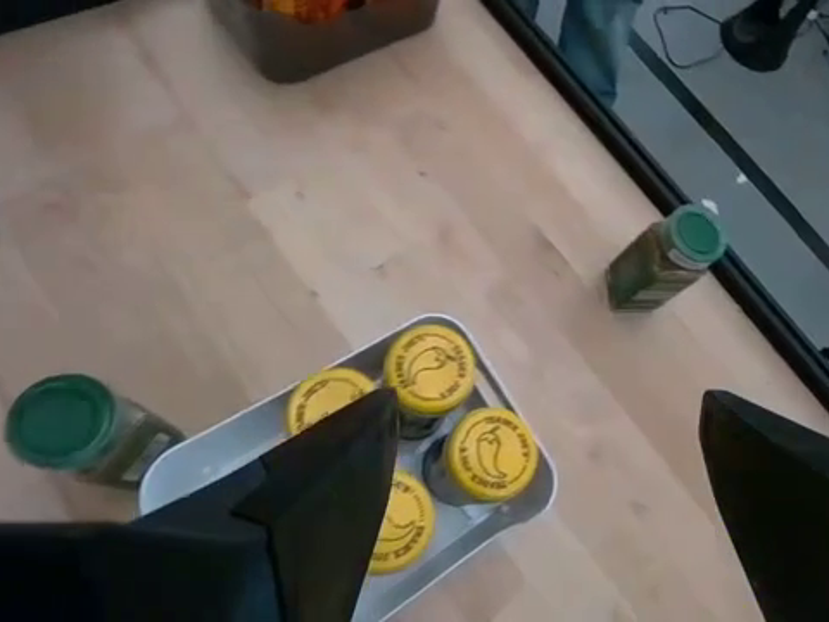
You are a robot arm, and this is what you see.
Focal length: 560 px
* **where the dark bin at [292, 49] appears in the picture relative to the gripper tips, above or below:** above
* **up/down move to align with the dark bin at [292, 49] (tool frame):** up 9.8 cm
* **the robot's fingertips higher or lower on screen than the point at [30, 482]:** higher
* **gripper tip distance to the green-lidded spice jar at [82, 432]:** 25.2 cm
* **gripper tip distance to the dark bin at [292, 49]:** 43.7 cm
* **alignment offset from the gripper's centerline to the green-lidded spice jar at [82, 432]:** left 20.3 cm; down 8.5 cm
